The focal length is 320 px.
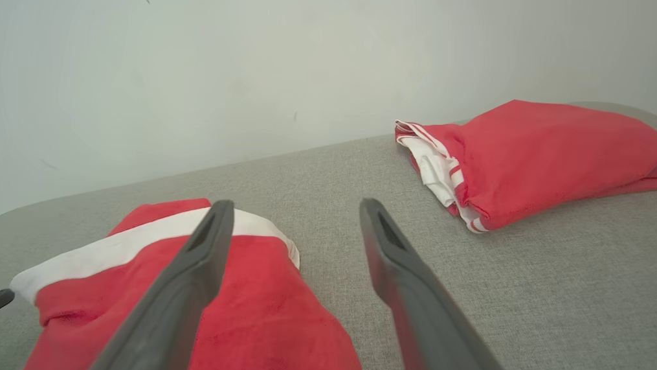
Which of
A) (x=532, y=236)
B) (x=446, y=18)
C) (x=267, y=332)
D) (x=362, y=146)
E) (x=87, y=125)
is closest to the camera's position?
(x=267, y=332)

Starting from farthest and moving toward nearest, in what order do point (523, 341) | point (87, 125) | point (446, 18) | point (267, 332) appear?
point (87, 125), point (446, 18), point (523, 341), point (267, 332)

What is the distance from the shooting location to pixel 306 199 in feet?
1.04

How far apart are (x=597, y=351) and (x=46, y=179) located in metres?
0.90

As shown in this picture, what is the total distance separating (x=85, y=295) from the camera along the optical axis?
16.6 cm

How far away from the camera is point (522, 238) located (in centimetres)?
23.2

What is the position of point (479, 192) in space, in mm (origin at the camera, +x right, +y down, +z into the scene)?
(109, 5, 236)

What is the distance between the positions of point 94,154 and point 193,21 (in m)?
0.35

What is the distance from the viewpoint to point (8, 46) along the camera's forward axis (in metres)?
0.51

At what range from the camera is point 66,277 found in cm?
17.4

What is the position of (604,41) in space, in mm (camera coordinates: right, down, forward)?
(422, -218, 487)

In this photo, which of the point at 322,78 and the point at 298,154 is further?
the point at 322,78

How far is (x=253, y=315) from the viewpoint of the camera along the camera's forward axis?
0.16m

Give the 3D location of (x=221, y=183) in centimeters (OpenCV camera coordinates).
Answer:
(-13.3, -0.3, 39.1)

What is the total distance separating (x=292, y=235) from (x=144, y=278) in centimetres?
12.7

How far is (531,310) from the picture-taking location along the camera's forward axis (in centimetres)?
19.0

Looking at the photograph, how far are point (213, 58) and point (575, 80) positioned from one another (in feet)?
1.94

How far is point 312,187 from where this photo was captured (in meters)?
0.33

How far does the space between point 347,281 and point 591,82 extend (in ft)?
1.82

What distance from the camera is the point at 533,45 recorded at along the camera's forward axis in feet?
1.62

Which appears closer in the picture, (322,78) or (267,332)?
(267,332)

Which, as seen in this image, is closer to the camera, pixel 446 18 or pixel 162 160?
pixel 446 18

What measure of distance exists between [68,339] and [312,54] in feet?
1.55
